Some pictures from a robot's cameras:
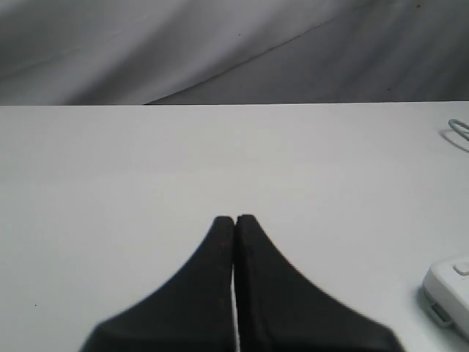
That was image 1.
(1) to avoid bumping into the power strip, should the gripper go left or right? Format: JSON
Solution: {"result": "left"}
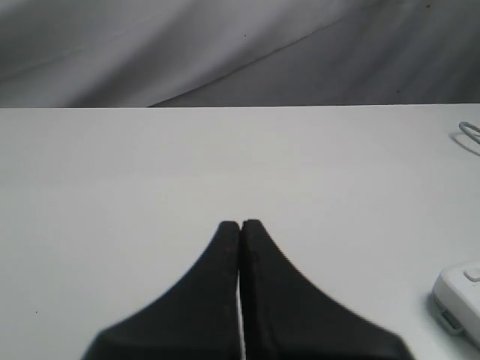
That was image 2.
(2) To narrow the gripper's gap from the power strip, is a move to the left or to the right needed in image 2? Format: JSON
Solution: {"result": "right"}
